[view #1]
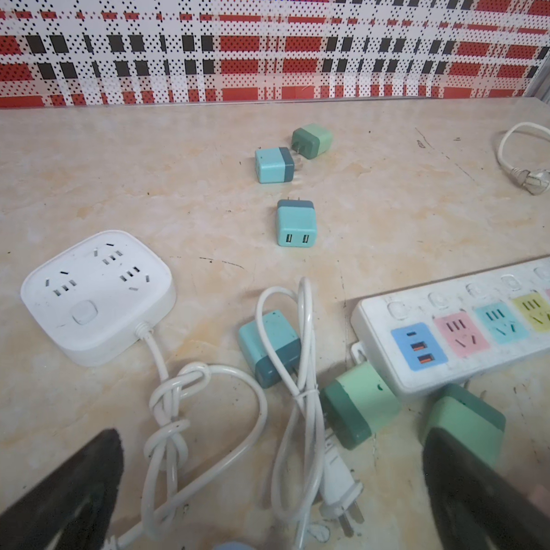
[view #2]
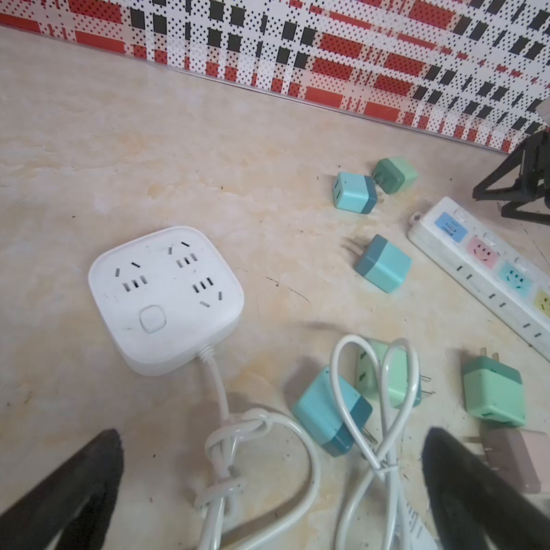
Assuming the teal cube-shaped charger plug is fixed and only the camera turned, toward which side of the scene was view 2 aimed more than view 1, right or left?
left
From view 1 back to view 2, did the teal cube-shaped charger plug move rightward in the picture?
yes
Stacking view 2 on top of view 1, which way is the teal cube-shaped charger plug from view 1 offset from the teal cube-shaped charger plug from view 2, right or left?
left
